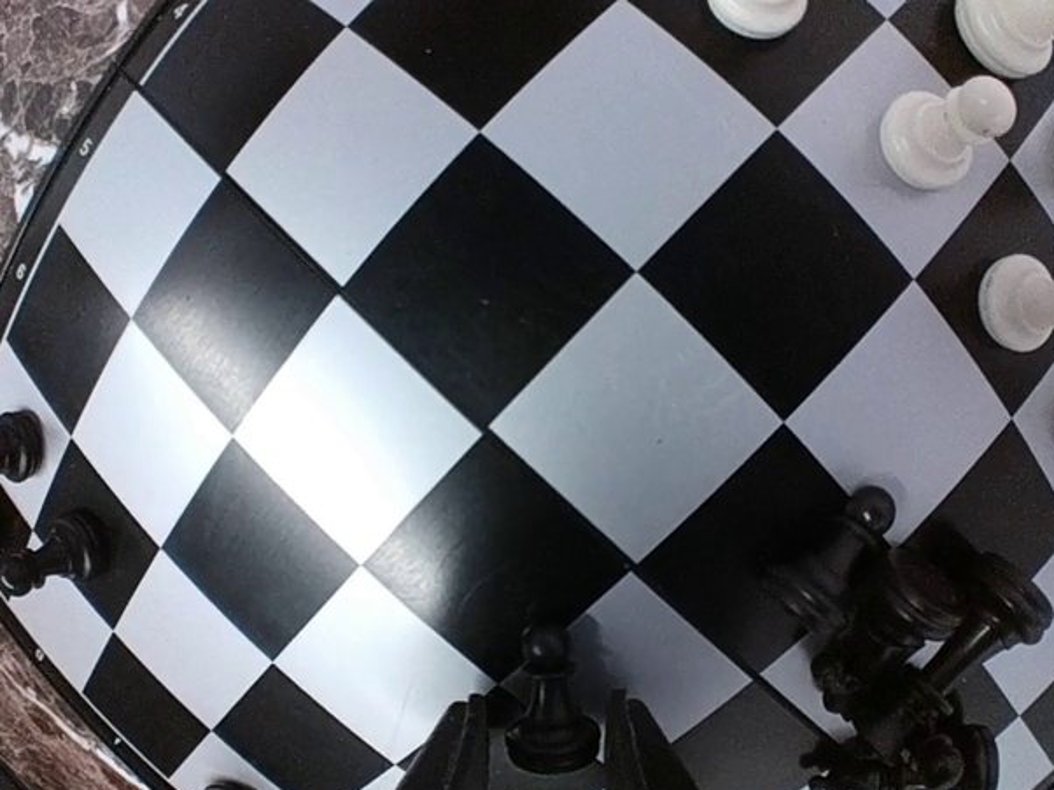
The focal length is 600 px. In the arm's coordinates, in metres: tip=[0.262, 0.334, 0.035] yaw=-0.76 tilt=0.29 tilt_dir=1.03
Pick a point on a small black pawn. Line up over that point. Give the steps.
Small black pawn: pixel (554, 740)
Where the gripper would land: (545, 726)
Gap right in the picture ~ 0.002 m
Gap up in the picture ~ 0.003 m
Picture right, in the arm's axes = (cos(yaw), sin(yaw)) = (cos(-0.76), sin(-0.76)) = (0.725, -0.689)
Picture up, in the arm's axes = (-sin(yaw), cos(yaw)) = (0.689, 0.725)
Move = gap right * picture right + gap up * picture up = 0.002 * (0.725, -0.689) + 0.003 * (0.689, 0.725) = (0.004, 0.001) m
Goal = tip + move = (0.262, 0.334) + (0.004, 0.001) = (0.266, 0.335) m
Distance to move = sqrt(0.004**2 + 0.001**2) = 0.004 m
Lined up already (within 0.02 m)? 0.004 < 0.02, so yes
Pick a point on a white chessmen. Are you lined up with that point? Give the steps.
White chessmen: pixel (932, 132)
Where the gripper would land: (545, 726)
Gap right in the picture ~ 0.057 m
Gap up in the picture ~ 0.097 m
Picture right, in the arm's axes = (cos(yaw), sin(yaw)) = (cos(-0.76), sin(-0.76)) = (0.725, -0.689)
Picture up, in the arm's axes = (-sin(yaw), cos(yaw)) = (0.689, 0.725)
Move = gap right * picture right + gap up * picture up = 0.057 * (0.725, -0.689) + 0.097 * (0.689, 0.725) = (0.108, 0.031) m
Goal = tip + move = (0.262, 0.334) + (0.108, 0.031) = (0.370, 0.365) m
Distance to move = sqrt(0.108**2 + 0.031**2) = 0.112 m
Lined up (within 0.02 m)? 0.112 >= 0.02, so no
